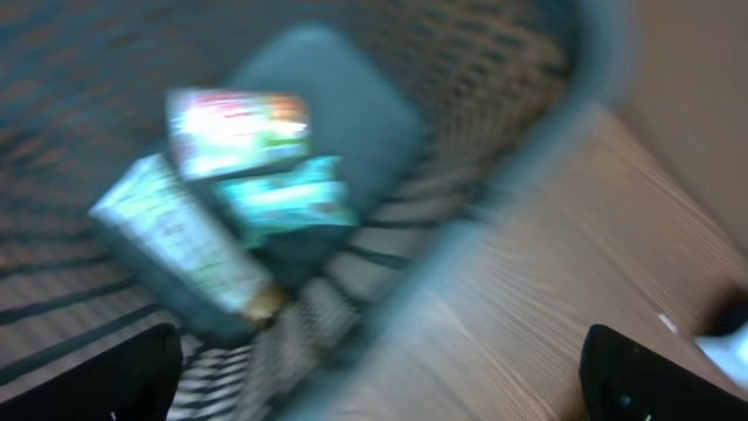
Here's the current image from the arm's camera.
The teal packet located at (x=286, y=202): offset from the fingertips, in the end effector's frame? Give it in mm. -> Left 95 mm, down 96 mm, forward 294 mm.
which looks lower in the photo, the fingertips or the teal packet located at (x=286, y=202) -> The fingertips.
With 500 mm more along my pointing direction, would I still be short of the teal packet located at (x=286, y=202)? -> No.
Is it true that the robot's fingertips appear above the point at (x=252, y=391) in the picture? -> Yes.
